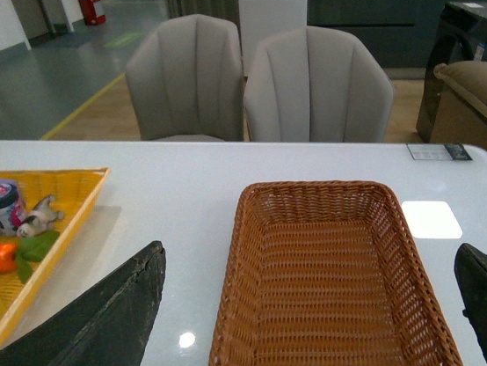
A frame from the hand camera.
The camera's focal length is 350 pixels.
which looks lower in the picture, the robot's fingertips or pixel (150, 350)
pixel (150, 350)
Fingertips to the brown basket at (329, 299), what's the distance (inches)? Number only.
15.3
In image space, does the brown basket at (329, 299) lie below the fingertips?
yes
